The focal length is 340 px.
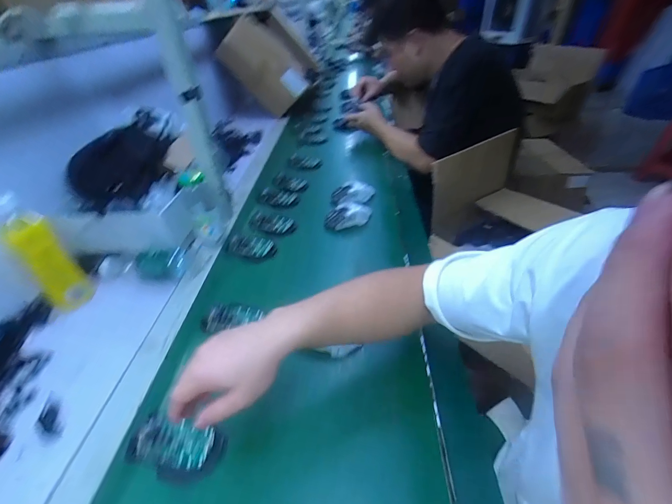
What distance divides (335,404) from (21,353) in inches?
20.53

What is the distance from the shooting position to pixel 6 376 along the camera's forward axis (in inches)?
20.27

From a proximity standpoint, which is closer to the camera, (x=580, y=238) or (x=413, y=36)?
(x=580, y=238)

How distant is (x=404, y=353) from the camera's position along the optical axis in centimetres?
50.4

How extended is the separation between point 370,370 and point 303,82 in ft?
4.208

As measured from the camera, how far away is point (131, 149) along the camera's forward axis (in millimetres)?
670

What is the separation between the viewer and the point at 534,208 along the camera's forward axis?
37.28 inches

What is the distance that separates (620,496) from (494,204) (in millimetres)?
937

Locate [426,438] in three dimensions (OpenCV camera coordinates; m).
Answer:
(0.118, 0.243, 0.435)

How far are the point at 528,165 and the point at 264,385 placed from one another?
1.596 meters

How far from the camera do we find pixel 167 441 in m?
0.420

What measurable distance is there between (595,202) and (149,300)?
220.5 cm

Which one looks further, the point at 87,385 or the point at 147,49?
the point at 147,49

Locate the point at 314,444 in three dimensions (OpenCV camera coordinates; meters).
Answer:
(-0.028, 0.251, 0.437)

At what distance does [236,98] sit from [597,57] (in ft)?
6.685

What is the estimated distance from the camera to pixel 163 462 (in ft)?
1.315

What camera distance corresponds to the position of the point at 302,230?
2.543 ft

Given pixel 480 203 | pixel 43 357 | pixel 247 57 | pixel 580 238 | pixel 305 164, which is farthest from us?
pixel 247 57

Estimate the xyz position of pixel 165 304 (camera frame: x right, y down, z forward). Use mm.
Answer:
(-313, 96, 617)

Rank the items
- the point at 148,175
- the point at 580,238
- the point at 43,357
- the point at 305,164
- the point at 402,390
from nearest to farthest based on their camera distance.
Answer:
the point at 580,238
the point at 402,390
the point at 43,357
the point at 148,175
the point at 305,164

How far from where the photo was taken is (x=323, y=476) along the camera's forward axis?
16.10 inches

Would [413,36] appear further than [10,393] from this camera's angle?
Yes

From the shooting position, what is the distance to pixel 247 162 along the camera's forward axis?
3.798 feet
